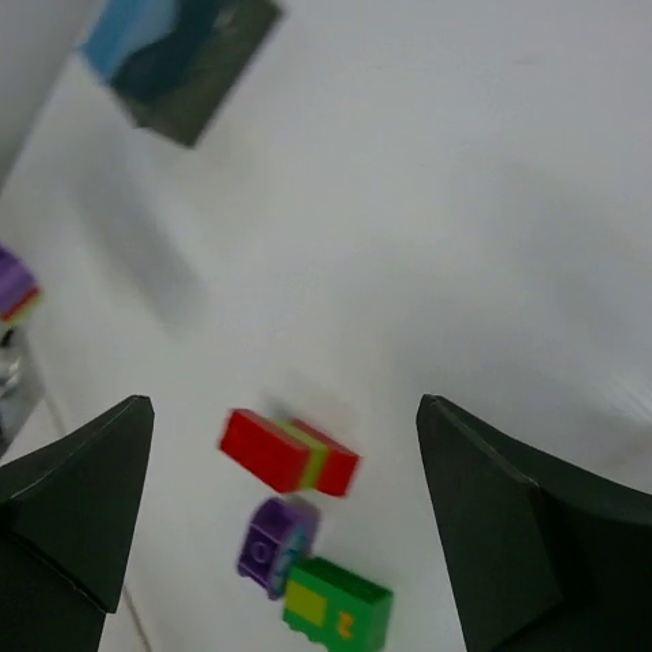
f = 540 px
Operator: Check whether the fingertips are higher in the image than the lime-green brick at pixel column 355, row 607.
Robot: Yes
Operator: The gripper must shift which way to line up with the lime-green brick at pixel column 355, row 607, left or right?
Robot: Right
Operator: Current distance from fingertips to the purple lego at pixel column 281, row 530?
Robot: Approx. 24 cm
